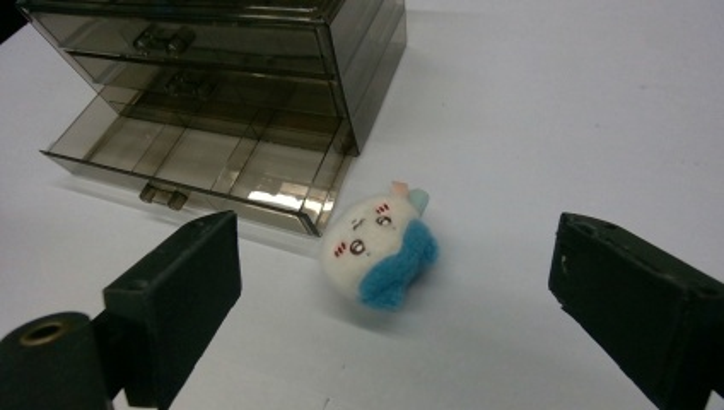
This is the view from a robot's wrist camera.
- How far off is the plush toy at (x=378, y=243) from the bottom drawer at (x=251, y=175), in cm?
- 12.7 cm.
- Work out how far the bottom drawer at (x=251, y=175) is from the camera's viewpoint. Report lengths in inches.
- 10.6 in.
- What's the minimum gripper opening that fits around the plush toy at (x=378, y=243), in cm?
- 5.1 cm.
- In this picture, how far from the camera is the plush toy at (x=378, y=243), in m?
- 0.186 m.
